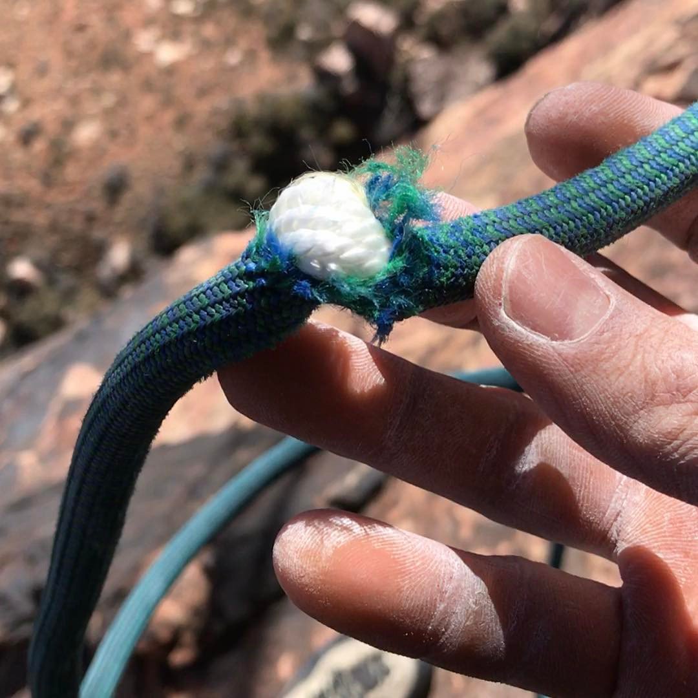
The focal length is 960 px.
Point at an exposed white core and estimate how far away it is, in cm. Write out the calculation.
Location: (330, 227)
Edges: (282, 190), (382, 267)
Apparent span = √((382 − 282)² + (267 − 190)²) = 126 px
Physical span ≈ 1.5 cm
Depth = focal length × physical span / apparent span = 960 × 1.5 / 126 = 11.4 cm
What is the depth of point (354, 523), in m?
0.135
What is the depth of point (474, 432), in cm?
14.9
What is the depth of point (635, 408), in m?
0.115
